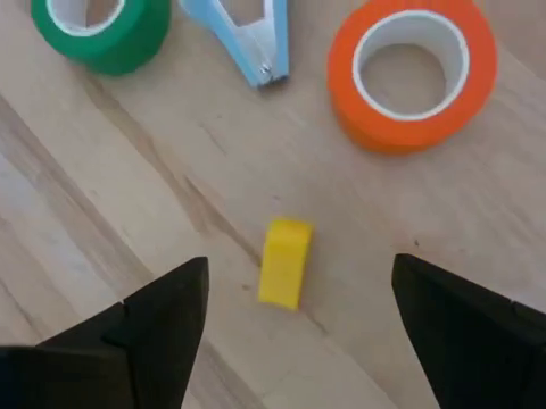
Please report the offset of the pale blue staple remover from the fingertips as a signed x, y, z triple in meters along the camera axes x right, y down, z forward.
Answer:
-0.014, -0.091, 0.050
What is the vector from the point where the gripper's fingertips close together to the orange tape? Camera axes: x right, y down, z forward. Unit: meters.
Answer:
0.055, -0.088, 0.030
